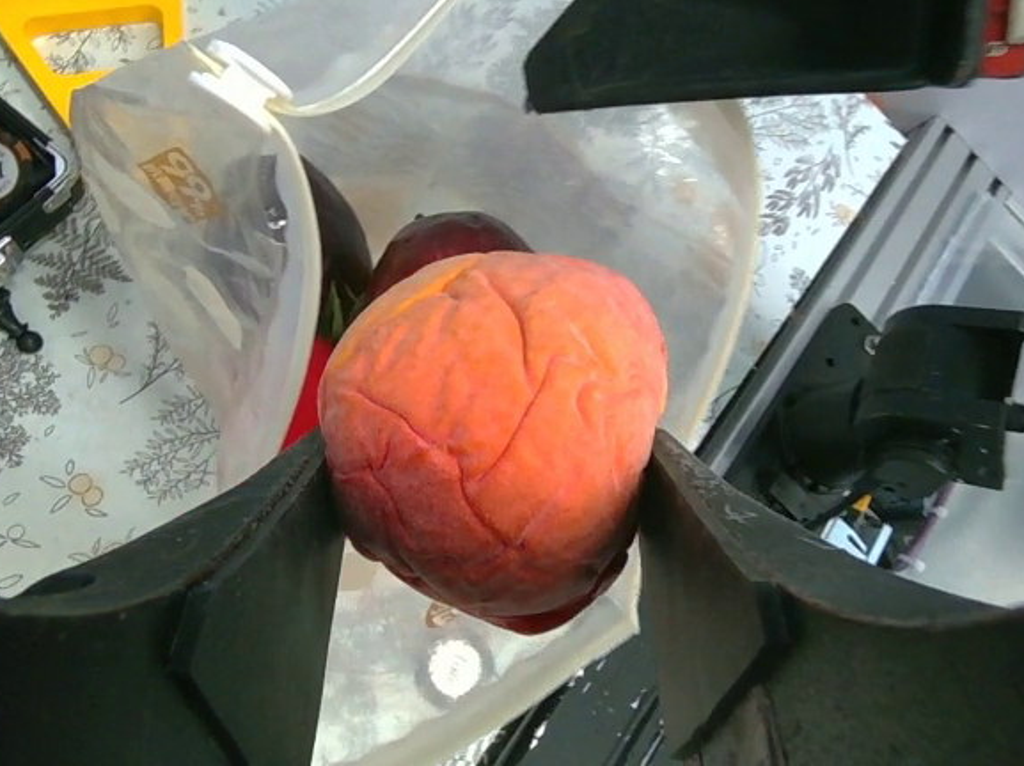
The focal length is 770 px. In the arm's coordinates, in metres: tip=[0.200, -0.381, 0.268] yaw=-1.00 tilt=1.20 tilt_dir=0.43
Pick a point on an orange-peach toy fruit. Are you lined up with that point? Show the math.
Orange-peach toy fruit: pixel (492, 421)
Going straight down, the gripper lands at: (491, 444)
Error right in the image ≈ -0.014 m
Error up in the image ≈ -0.004 m
Image right, in the arm's axes = (cos(yaw), sin(yaw)) = (cos(-1.00), sin(-1.00)) = (0.540, -0.841)
Image up, in the arm's axes = (-sin(yaw), cos(yaw)) = (0.841, 0.540)
Move = error right * image right + error up * image up = -0.014 * (0.540, -0.841) + (-0.004) * (0.841, 0.540) = (-0.011, 0.010) m
New position = tip + move = (0.200, -0.381) + (-0.011, 0.010) = (0.189, -0.371) m
Distance to move = sqrt((-0.011)^2 + 0.010^2) = 0.015 m
Lined up (within 0.02 m)? 0.015 < 0.02, so yes
